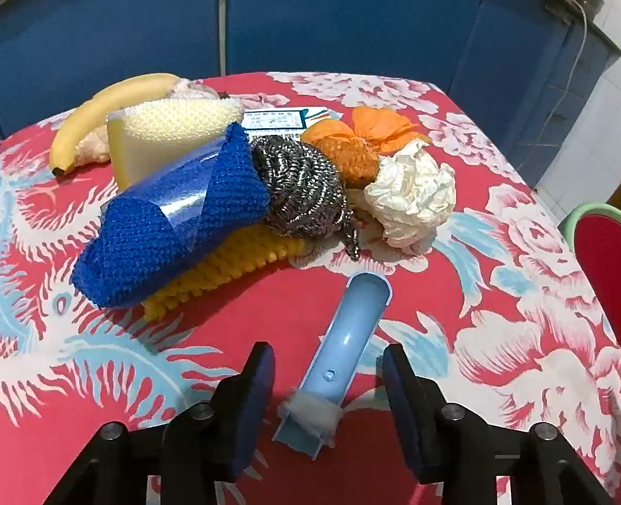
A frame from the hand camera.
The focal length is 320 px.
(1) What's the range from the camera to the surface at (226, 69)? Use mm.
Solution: From the lens, the surface at (226, 69) is about 415 mm away.
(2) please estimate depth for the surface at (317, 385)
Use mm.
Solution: From where the picture was taken, the surface at (317, 385) is about 114 mm away.
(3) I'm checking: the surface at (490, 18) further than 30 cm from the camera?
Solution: Yep.
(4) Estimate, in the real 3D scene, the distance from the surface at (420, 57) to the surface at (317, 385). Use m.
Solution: The actual distance between the surface at (420, 57) and the surface at (317, 385) is close to 0.605 m.
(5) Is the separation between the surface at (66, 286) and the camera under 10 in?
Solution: Yep.
